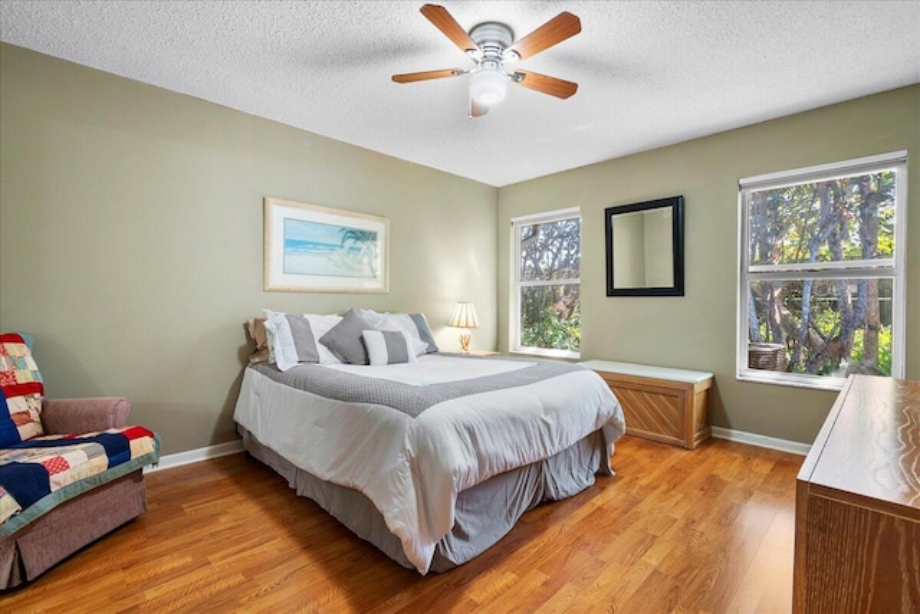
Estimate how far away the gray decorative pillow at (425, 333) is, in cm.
384.4
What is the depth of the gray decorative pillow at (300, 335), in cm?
305.3
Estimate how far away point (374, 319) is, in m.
3.580
